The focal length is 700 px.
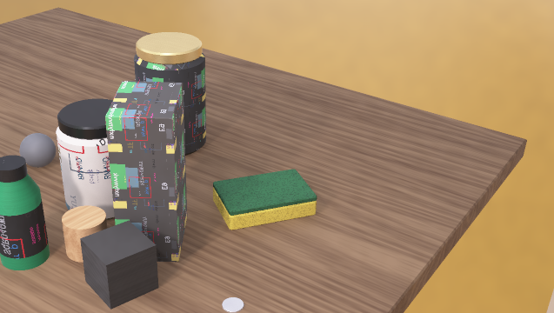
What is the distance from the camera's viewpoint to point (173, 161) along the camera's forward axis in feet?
2.161

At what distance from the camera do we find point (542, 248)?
6.336 ft

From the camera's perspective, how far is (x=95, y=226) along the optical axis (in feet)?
2.284

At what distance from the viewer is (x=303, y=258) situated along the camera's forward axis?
729 millimetres

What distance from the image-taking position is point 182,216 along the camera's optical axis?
73.6 cm

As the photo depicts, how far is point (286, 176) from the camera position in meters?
0.826

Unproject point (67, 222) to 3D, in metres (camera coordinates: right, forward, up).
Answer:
(-0.211, 0.701, -0.066)

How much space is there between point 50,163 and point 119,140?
276 millimetres

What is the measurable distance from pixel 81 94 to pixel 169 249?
45.4 centimetres

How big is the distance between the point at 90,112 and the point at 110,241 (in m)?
0.163

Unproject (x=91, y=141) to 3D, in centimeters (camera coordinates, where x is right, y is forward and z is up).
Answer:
(-19.3, 72.7, 1.6)

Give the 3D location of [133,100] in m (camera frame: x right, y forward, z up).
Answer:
(-0.137, 0.668, 0.053)

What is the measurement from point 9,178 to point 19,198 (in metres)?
0.022

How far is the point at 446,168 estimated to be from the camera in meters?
0.912

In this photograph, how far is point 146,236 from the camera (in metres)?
0.700

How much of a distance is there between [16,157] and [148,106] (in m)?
0.139

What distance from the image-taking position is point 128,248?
0.649m
